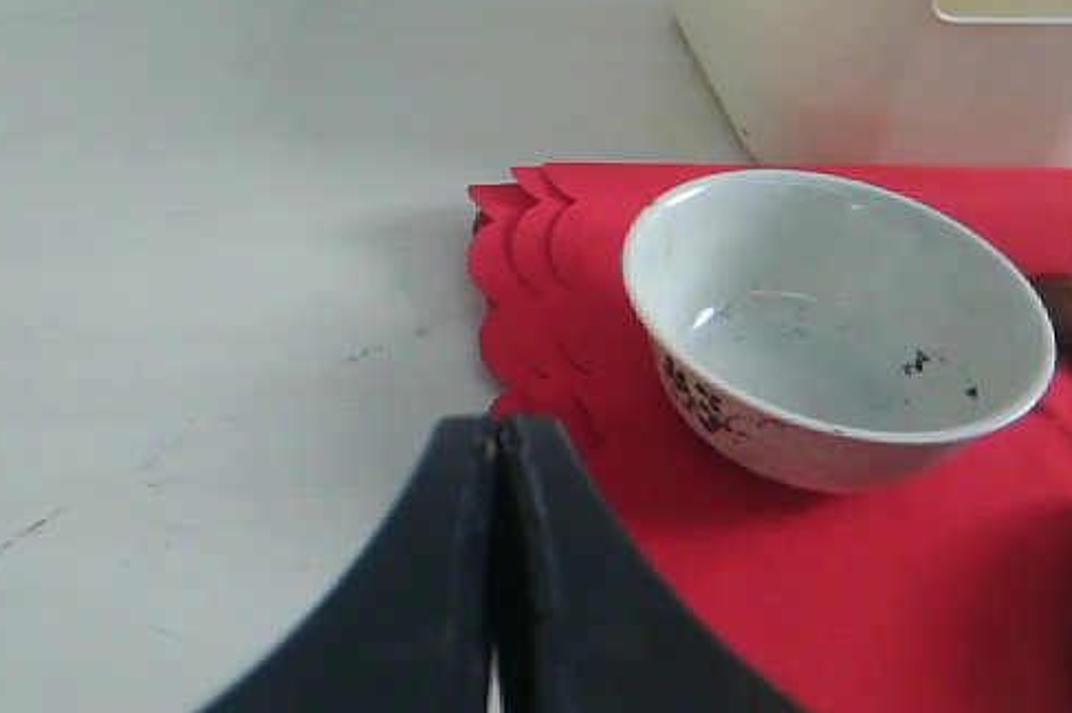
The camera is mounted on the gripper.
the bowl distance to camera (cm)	37
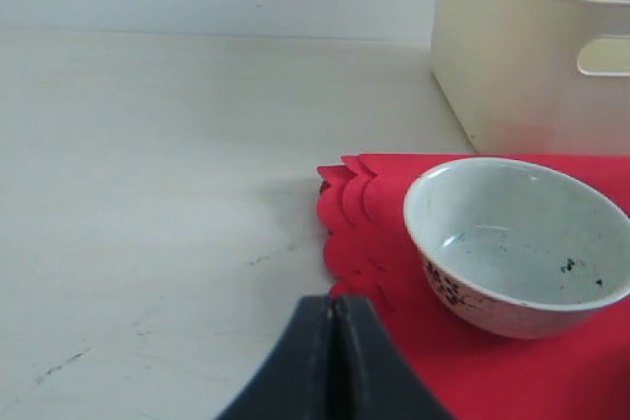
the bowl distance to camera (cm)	37
